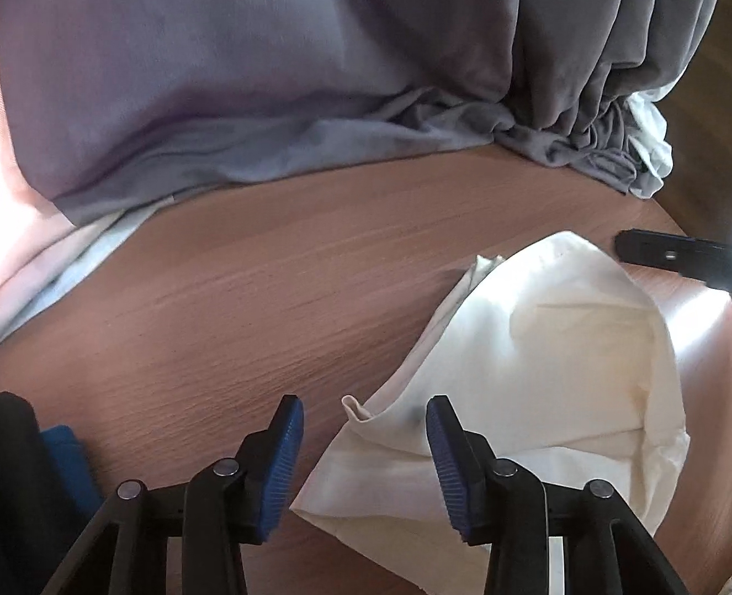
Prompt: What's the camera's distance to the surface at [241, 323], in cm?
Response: ~20.9 cm

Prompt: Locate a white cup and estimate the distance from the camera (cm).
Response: not visible

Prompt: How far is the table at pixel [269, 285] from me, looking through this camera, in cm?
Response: ~22.7 cm

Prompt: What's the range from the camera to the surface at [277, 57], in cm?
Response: ~19.0 cm

